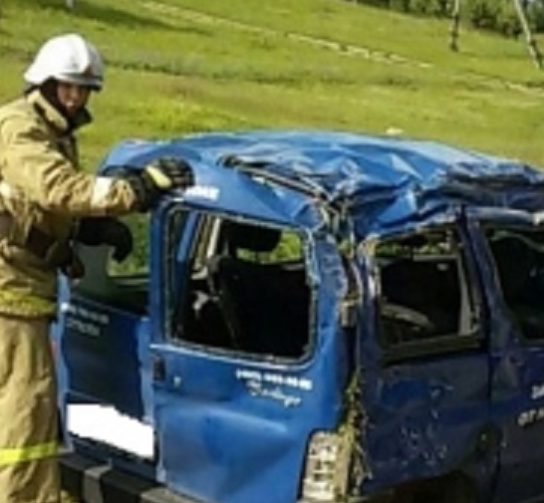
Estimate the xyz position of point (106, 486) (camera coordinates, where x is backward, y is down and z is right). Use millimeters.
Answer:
(-6117, 840, -593)

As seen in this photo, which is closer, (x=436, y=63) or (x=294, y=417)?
(x=294, y=417)

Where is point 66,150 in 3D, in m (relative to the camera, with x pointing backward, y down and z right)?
(-6.05, -0.36, -0.73)

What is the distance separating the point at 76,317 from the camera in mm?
6353

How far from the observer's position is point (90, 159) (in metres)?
19.5

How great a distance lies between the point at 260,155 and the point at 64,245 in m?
0.78

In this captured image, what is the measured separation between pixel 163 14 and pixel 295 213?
43.1m

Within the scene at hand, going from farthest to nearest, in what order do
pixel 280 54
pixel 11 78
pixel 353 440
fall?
pixel 280 54 → pixel 11 78 → pixel 353 440

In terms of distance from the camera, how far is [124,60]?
112ft

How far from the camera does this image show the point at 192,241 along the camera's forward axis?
20.5 ft

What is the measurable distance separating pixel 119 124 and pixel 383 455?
18595 millimetres

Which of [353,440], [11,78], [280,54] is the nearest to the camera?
[353,440]

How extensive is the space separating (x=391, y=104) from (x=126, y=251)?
2834 centimetres

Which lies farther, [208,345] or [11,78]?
[11,78]

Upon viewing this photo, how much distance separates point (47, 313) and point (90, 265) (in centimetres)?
39

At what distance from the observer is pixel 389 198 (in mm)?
5863

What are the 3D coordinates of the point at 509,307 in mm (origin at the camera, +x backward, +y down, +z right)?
(-6378, 209, 889)

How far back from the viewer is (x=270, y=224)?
19.1ft

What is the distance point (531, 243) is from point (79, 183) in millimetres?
1911

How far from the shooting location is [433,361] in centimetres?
588

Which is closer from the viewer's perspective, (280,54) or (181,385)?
(181,385)

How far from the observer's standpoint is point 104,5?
46388mm

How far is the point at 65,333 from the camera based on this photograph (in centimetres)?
639
